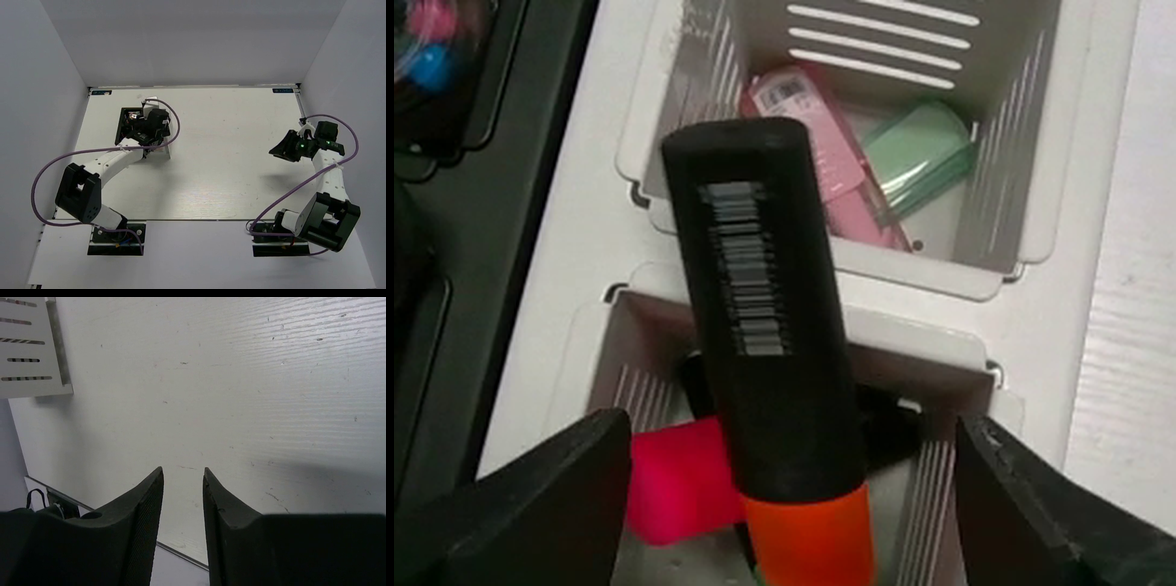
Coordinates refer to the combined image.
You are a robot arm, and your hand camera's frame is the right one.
[INFO] width (the green capsule at [915, 157]): 3.1 centimeters
[INFO] farther of the orange-capped black marker at [771, 286] and the pink cap at [677, 476]: the pink cap
[INFO] lens-to-green capsule at [915, 157] distance: 25.9 centimeters
[INFO] the black container at [543, 4] distance from lens: 17.0 centimeters
